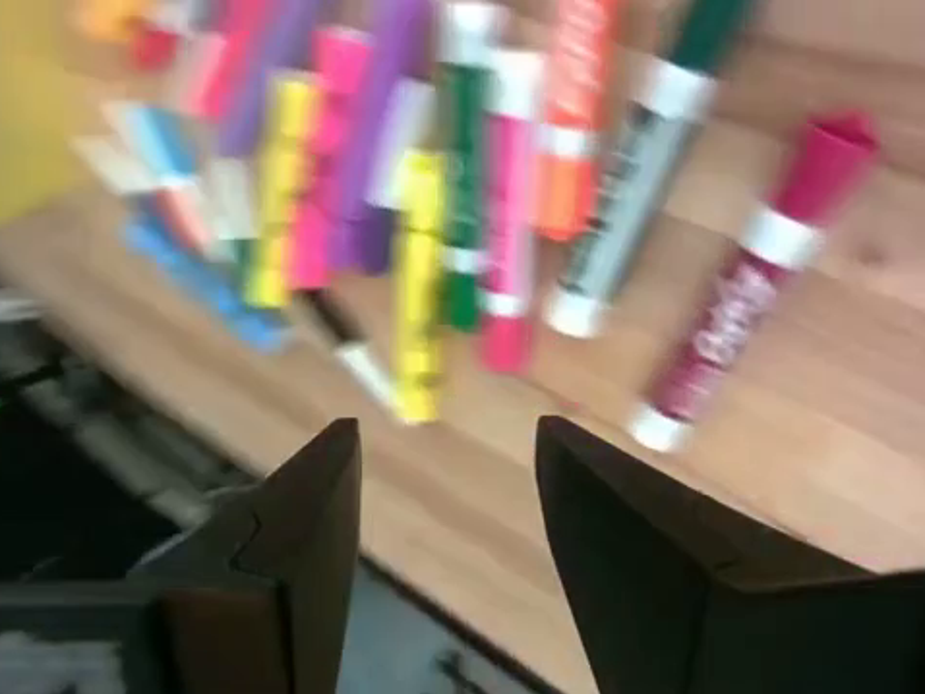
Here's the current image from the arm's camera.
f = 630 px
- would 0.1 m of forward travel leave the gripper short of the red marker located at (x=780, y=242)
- no
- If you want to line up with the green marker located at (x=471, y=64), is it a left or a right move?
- right
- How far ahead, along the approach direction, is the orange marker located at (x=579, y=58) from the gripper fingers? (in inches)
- about 4.3 in
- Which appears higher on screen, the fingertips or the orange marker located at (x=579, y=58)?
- the orange marker located at (x=579, y=58)
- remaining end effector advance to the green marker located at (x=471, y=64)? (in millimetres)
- about 127 mm
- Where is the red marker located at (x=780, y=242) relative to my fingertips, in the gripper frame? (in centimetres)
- right 9.5 cm, then up 2.1 cm, then forward 7.7 cm
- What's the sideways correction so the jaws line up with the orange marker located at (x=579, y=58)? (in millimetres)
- right 42 mm
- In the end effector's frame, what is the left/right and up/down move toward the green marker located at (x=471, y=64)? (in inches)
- right 0.5 in, then up 2.7 in
